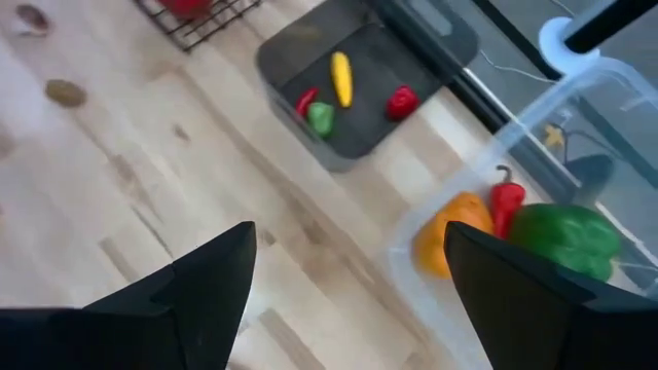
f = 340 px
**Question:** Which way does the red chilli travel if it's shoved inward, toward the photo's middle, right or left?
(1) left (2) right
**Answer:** (1) left

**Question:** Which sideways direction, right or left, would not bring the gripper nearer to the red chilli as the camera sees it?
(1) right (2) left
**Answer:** (2) left

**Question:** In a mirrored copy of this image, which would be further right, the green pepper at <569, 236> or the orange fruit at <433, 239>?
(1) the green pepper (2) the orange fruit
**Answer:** (2) the orange fruit

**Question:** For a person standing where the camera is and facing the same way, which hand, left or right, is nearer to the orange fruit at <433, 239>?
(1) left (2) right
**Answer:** (2) right

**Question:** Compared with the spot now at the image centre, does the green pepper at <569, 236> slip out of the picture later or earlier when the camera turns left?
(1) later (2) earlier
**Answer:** (2) earlier

